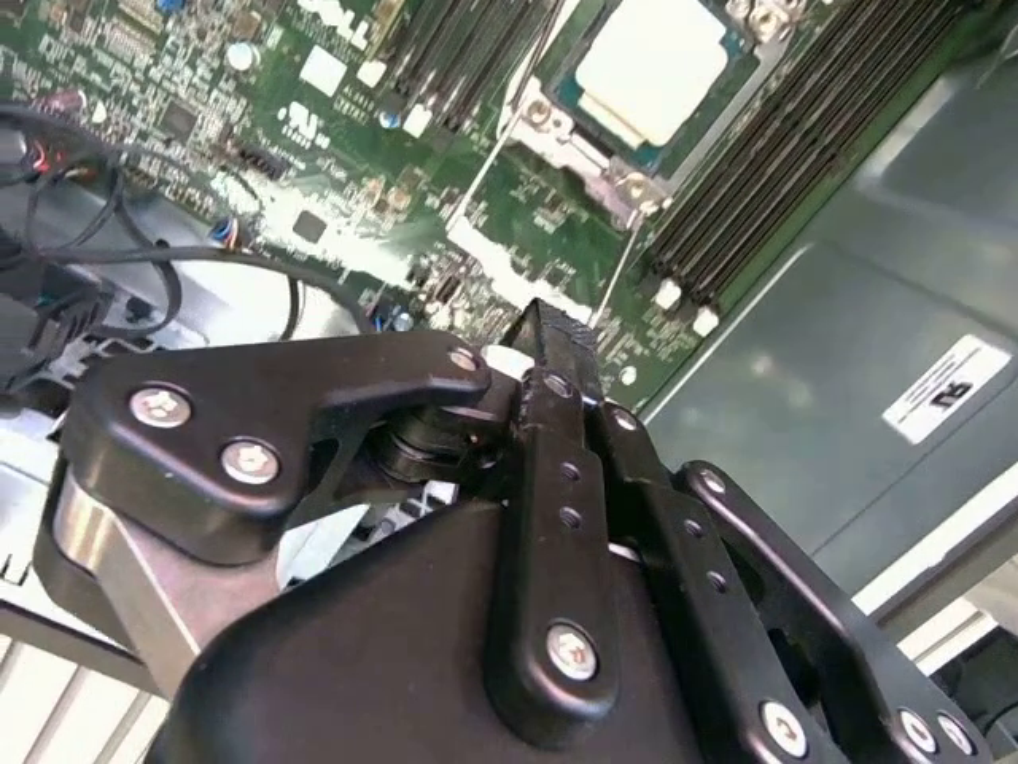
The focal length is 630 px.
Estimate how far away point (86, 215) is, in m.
0.258
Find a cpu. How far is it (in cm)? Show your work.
Position in the image: (652, 66)
Endpoints: (602, 29), (701, 99)
Apparent size = sqrt((701 - 602)^2 + (99 - 29)^2) = 121 px
Real size ≈ 4.3 cm
Distance from the camera = focal length * real size / apparent size = 630 * 4.3 / 121 = 22.4 cm
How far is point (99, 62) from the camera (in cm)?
22.3
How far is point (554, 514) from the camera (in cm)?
8.3
